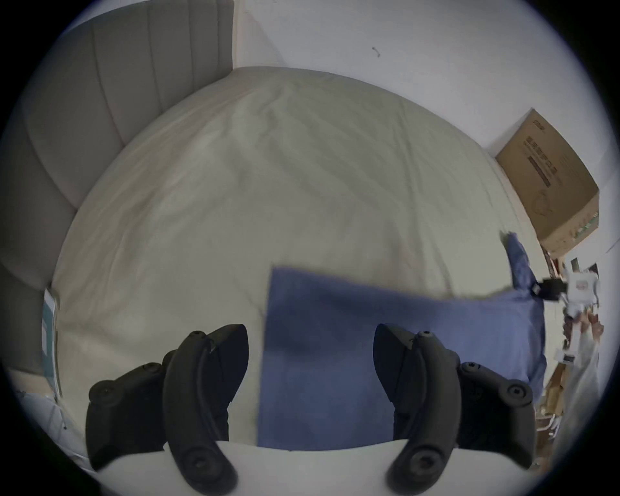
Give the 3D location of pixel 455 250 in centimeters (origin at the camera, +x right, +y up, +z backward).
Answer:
(20.4, -0.2, -20.7)

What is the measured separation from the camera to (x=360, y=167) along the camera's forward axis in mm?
239

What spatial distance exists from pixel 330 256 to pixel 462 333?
0.631 feet

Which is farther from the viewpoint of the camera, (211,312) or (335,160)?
(335,160)

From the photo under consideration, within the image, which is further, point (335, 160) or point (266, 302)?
point (335, 160)

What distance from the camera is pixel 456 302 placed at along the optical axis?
17.3cm

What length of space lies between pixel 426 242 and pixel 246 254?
0.681 ft

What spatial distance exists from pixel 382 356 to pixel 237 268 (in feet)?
0.431

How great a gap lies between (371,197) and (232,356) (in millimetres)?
215

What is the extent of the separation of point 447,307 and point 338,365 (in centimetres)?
14.3

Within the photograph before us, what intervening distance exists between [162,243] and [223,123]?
0.233m

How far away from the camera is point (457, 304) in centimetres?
17.2

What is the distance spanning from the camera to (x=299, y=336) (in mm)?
137

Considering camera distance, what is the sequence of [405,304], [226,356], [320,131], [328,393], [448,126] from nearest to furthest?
[226,356] < [328,393] < [405,304] < [320,131] < [448,126]

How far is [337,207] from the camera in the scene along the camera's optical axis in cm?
19.8

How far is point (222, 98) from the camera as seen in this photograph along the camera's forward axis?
30.3 cm

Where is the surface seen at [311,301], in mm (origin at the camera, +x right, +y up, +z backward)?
(1, -44, -151)

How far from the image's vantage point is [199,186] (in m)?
0.183

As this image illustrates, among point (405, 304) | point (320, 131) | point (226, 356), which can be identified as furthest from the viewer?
point (320, 131)

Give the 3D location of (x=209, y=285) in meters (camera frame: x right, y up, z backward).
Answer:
(-0.087, -0.032, -0.142)

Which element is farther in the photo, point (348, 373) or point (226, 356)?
point (348, 373)

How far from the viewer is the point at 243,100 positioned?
0.300 meters

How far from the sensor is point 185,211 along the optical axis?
0.168 metres
